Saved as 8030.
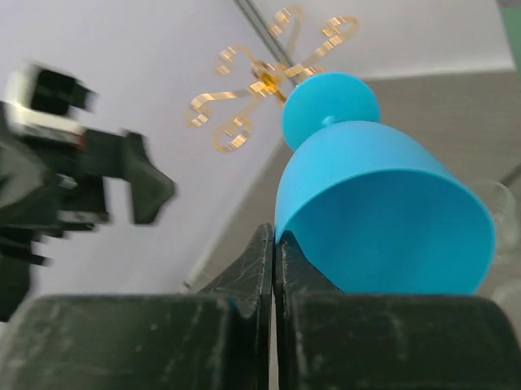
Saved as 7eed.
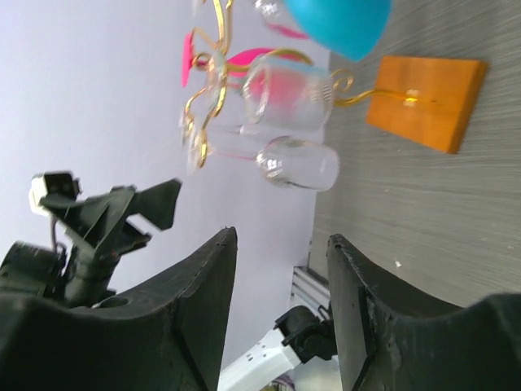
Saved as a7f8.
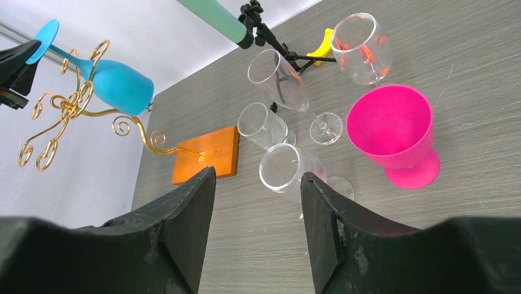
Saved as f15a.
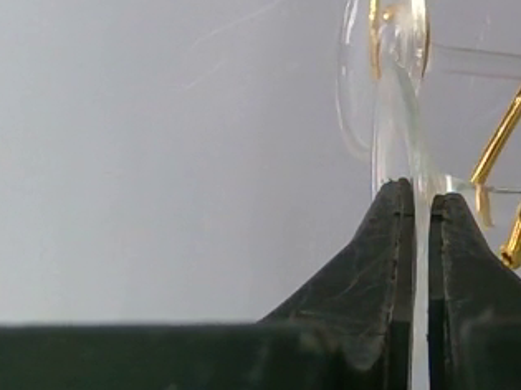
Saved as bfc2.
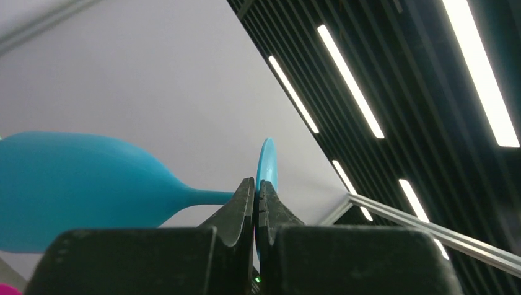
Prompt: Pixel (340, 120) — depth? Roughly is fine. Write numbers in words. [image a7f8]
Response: four hundred ninety-six millimetres

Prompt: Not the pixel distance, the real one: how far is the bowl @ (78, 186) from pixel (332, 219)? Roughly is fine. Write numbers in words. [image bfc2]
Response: nine hundred ninety-two millimetres

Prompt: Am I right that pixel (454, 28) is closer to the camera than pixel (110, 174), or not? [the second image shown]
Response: yes

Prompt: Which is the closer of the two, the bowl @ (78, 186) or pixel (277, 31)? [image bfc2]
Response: the bowl @ (78, 186)

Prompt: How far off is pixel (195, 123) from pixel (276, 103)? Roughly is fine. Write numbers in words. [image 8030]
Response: two hundred sixty-nine millimetres

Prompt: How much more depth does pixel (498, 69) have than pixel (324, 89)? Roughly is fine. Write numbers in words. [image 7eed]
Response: fifty-seven millimetres

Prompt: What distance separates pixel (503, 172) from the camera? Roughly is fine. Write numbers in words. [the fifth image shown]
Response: one thousand seven hundred sixty-nine millimetres

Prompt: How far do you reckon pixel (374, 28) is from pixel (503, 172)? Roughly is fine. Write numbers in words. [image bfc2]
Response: one thousand two hundred eighty-three millimetres

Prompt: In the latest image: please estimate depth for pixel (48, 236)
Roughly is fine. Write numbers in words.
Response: one hundred forty-two millimetres

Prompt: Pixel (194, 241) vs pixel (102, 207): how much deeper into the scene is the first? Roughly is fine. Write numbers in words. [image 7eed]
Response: four hundred thirty-four millimetres

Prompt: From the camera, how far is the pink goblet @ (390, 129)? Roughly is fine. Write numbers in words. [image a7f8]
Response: three hundred forty-two millimetres

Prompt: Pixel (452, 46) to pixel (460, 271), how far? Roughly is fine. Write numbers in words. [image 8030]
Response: seven hundred thirteen millimetres

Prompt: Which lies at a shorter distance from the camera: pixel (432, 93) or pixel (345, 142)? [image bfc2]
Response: pixel (432, 93)

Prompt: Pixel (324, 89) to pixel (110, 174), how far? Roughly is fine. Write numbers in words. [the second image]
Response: five hundred ninety-three millimetres

